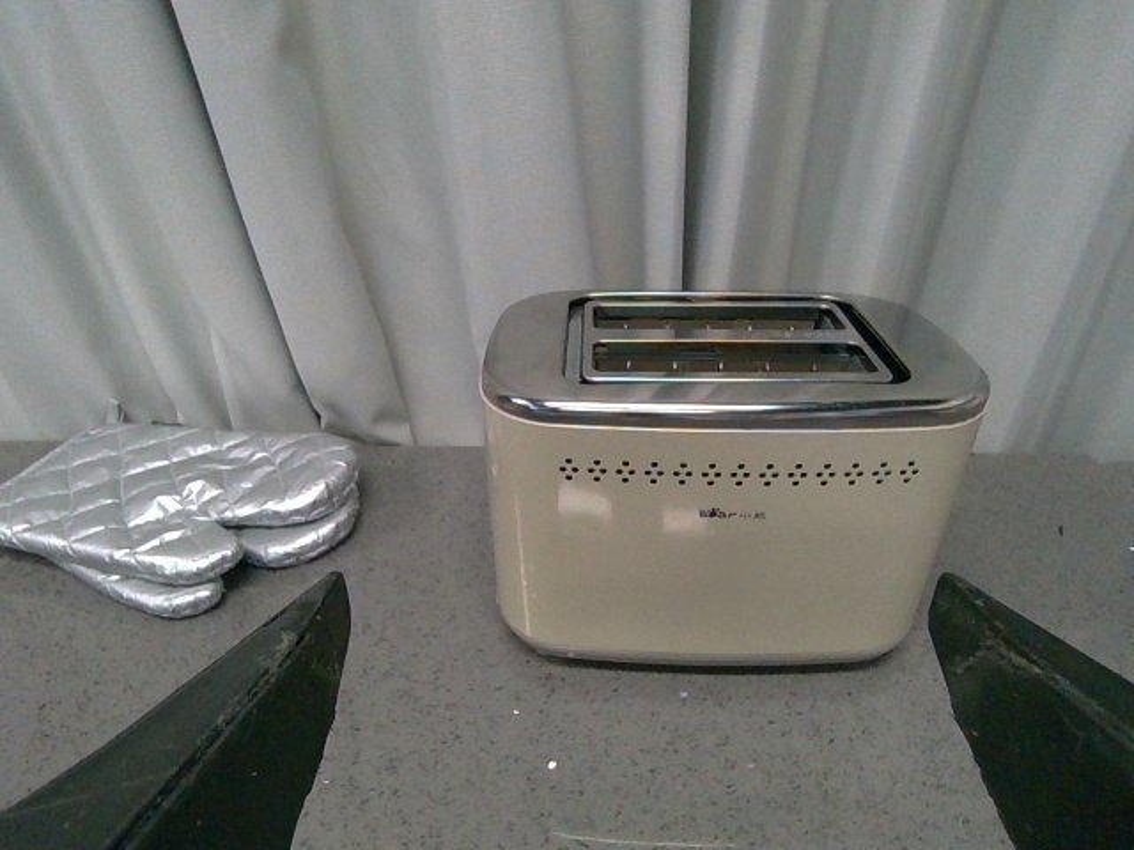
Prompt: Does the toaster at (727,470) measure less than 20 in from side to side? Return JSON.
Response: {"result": true}

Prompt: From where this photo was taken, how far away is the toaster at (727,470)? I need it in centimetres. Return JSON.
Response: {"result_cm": 33.0}

